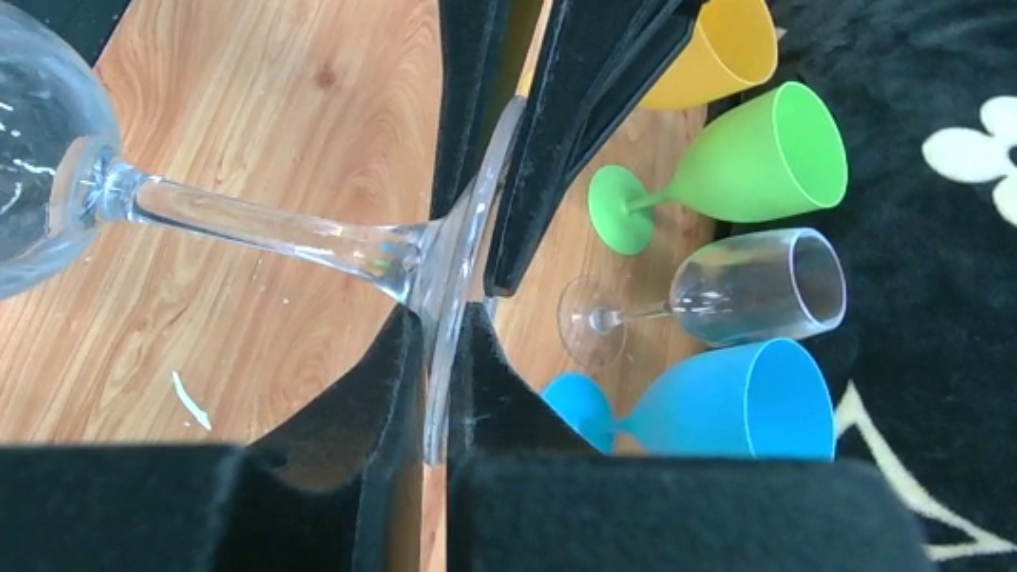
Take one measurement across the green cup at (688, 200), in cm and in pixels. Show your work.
Actual span ≈ 18.3 cm
Edge pixels: (603, 241), (837, 131)
Span in pixels = √((837 - 603)² + (241 - 131)²) = 259 px
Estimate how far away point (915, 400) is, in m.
0.454
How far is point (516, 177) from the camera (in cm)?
13.6
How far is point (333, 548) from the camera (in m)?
0.050
